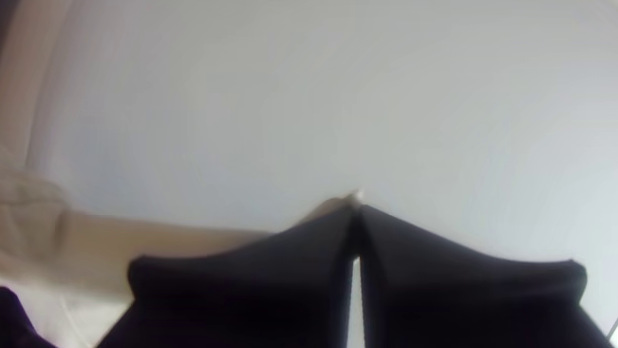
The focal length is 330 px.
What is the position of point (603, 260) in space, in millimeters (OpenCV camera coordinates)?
(672, 240, 517)

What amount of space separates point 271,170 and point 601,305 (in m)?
0.87

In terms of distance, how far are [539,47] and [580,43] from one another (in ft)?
0.41

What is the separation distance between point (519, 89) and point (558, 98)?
10.0 cm

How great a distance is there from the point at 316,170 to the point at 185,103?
322 millimetres

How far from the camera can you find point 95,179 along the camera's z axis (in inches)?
29.02

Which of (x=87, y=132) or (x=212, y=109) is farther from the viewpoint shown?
(x=87, y=132)

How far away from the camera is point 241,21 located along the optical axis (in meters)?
0.63

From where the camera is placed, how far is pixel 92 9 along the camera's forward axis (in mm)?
735

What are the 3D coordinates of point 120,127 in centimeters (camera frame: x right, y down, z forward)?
(-47.5, -9.5, 70.9)

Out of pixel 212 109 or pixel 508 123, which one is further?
pixel 212 109

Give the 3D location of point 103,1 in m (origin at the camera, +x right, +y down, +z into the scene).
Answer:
(-0.639, -0.468, 0.725)

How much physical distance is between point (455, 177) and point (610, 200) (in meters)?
0.41

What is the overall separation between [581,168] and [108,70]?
116.2 cm

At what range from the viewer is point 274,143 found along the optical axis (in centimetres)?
63.2

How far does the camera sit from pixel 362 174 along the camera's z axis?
1.987ft

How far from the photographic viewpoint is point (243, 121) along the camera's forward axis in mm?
642

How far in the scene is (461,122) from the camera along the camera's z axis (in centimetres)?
56.4

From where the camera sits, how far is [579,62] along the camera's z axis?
0.50 m

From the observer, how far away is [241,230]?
25.90 inches
